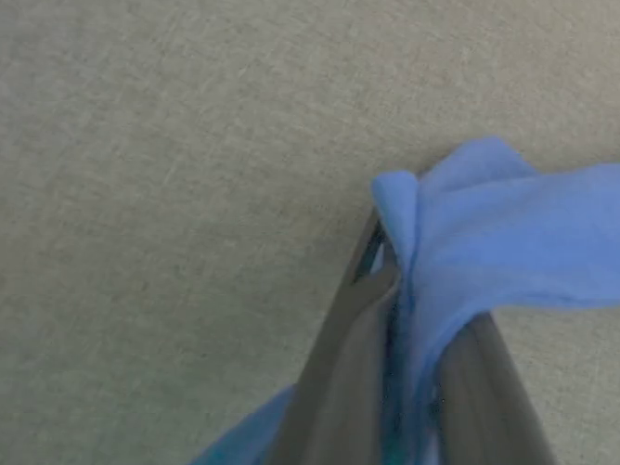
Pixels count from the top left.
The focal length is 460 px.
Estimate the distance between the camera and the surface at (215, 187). Around 154 millimeters
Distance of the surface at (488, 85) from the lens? Around 184 millimeters
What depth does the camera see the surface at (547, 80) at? Around 193 millimeters
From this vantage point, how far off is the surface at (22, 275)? Around 141 millimeters
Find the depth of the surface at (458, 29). Around 184 millimeters
